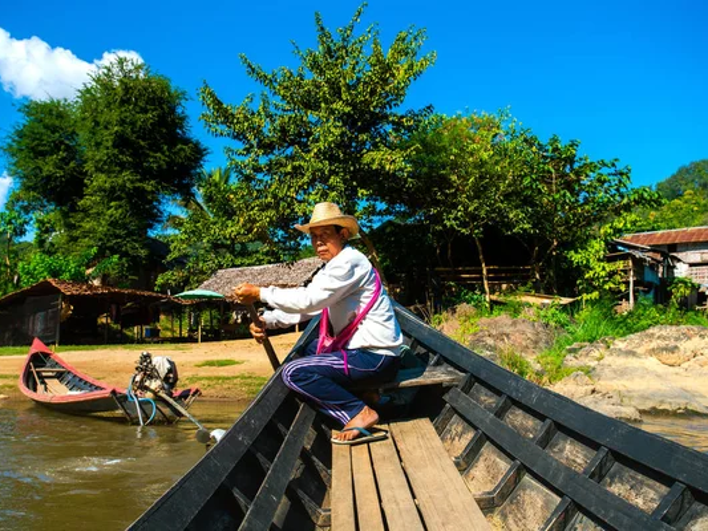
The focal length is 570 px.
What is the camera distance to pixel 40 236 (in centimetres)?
3148

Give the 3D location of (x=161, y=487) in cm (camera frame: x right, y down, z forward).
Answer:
(-181, 209, 542)

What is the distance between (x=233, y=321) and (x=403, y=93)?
46.9ft

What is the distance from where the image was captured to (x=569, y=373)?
1110 cm

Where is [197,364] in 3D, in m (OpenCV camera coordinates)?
(-4.08, 2.58, 14.99)

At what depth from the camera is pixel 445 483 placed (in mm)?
2845

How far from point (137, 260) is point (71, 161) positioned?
7.62 m

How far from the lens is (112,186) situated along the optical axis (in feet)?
95.5

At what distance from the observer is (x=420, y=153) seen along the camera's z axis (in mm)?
18581

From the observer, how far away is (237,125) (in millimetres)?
16849

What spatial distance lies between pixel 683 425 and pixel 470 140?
14.6m

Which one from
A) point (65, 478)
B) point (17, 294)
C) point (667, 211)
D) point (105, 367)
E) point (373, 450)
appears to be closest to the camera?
point (373, 450)

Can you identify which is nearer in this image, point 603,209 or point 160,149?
point 603,209

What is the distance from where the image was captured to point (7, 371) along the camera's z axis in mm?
14113

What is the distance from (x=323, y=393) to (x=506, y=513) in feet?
4.11

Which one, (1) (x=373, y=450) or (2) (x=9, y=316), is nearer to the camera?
(1) (x=373, y=450)

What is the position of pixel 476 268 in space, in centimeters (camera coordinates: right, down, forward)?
(424, 11, 1987)

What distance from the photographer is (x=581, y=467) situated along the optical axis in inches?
109

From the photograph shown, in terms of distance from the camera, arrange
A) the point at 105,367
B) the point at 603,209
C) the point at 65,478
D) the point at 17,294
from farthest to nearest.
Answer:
the point at 17,294
the point at 603,209
the point at 105,367
the point at 65,478

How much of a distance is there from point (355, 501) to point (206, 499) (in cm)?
80

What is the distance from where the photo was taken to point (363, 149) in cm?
1676

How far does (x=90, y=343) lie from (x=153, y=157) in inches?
415
